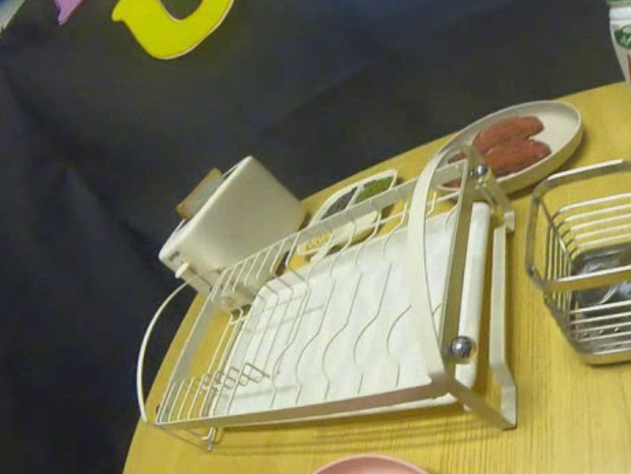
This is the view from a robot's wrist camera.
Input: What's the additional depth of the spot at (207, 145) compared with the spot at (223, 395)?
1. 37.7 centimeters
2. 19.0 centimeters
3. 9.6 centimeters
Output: 1
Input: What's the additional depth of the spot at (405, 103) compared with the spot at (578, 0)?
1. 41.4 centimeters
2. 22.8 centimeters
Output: 2
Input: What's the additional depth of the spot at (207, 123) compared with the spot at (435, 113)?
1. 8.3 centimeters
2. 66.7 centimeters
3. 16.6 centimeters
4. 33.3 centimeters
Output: 3
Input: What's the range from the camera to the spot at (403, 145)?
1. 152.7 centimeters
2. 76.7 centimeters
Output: 2
